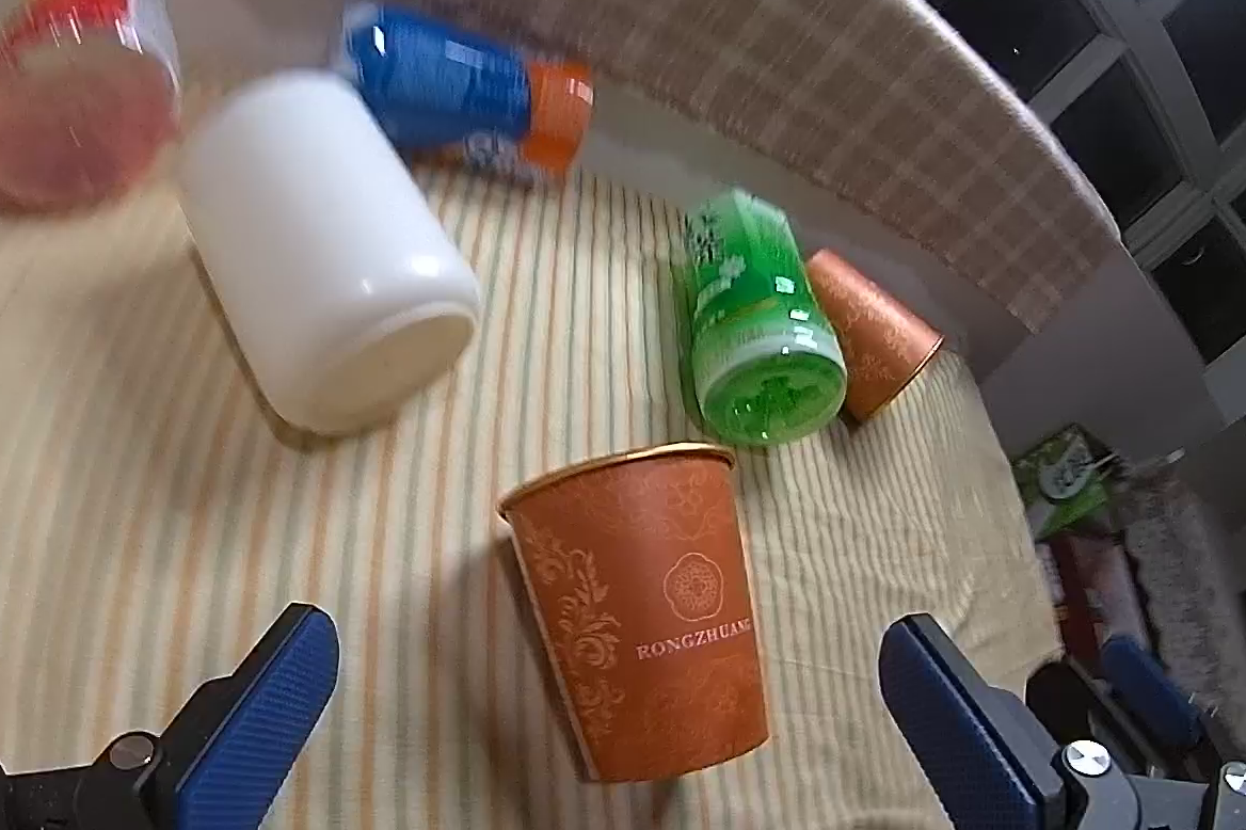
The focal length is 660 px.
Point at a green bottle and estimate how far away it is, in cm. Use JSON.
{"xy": [768, 373], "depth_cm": 25.9}
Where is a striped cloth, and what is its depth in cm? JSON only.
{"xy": [51, 416], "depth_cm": 14.9}
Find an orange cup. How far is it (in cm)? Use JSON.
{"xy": [887, 344], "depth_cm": 31.6}
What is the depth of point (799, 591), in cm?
27.0
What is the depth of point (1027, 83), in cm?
105.3
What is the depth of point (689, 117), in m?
0.33
